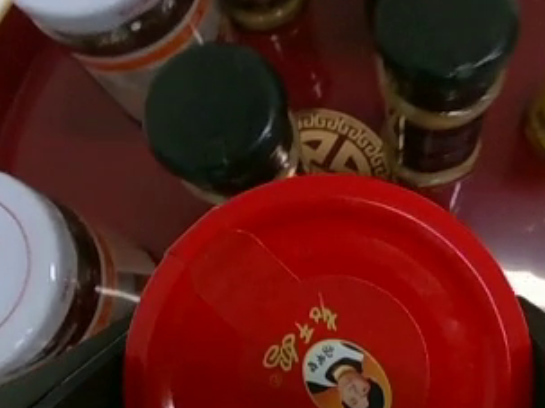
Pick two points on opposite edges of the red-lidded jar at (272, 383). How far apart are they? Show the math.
Real size ≈ 6.3 cm
Edge pixels: (126, 383), (531, 383)
Apparent size = 531 − 126 = 405 px
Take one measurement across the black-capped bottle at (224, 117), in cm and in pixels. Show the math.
Real size ≈ 3.9 cm
Edge pixels: (150, 146), (284, 95)
Apparent size = √((284 − 150)² + (146 − 95)²) = 143 px
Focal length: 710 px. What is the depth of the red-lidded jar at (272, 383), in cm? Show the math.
Distance from the camera = focal length × real size / apparent size = 710 × 6.3 / 405 = 11.0 cm
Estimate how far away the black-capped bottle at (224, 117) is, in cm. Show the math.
Distance from the camera = focal length × real size / apparent size = 710 × 3.9 / 143 = 19.4 cm
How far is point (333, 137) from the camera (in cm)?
30.0
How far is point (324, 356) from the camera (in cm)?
10.8
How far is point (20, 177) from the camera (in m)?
0.303
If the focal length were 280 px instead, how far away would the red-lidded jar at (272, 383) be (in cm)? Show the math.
Distance from the camera = focal length × real size / apparent size = 280 × 6.3 / 405 = 4.4 cm
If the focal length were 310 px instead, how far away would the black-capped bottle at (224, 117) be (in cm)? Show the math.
Distance from the camera = focal length × real size / apparent size = 310 × 3.9 / 143 = 8.5 cm
